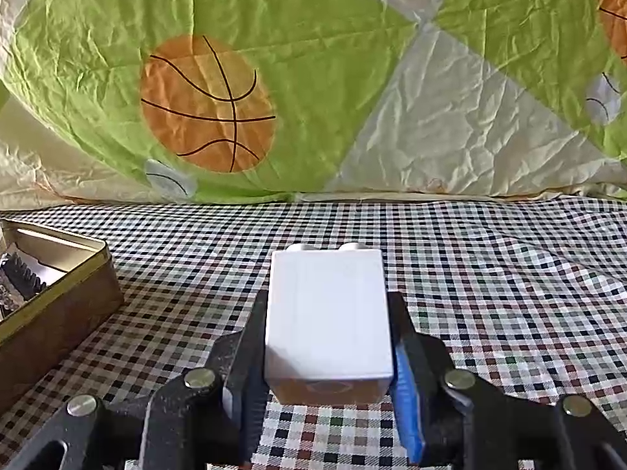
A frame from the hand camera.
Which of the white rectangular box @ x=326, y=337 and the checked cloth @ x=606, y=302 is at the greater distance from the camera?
checked cloth

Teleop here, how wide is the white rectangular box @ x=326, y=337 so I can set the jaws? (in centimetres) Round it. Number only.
3

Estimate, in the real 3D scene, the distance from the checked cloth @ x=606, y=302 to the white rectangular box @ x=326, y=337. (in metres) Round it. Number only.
0.29

